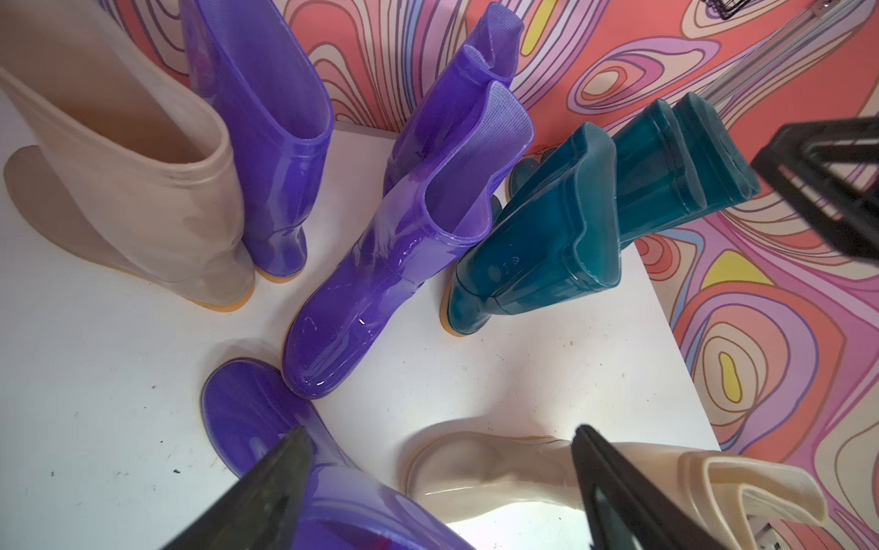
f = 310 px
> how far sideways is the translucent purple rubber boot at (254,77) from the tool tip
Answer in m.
The left-right offset of the translucent purple rubber boot at (254,77) with respect to the end effector is 0.101m left.
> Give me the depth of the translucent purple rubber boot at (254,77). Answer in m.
The camera sees the translucent purple rubber boot at (254,77) at a depth of 0.166m.
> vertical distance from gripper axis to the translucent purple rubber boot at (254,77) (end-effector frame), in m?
Relative to where the jaws point in the wrist view, the translucent purple rubber boot at (254,77) is 0.100m up.
